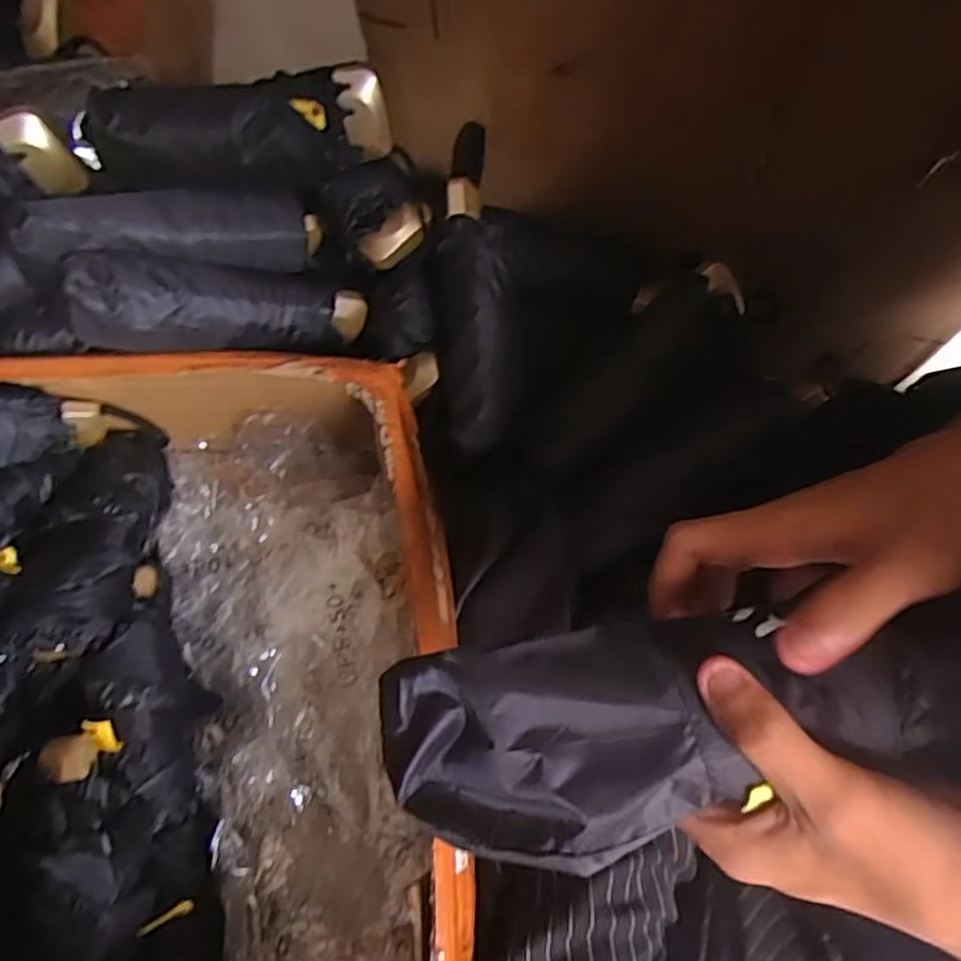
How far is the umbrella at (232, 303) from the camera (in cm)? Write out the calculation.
Opposite edges: (64, 303), (366, 303)
Actual size: about 18.5 cm
Size in the image = 366 - 64 = 302 px
Focal length: about 710 px
Depth = focal length * actual size / size in the image = 710 * 18.5 / 302 = 43.5 cm
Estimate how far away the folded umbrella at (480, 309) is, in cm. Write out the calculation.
Opposite edges: (463, 124), (484, 455)
Actual size: about 20.9 cm
Size in the image = sqrt((484 - 463)^2 + (455 - 124)^2) = 332 px
Depth = focal length * actual size / size in the image = 710 * 20.9 / 332 = 44.7 cm
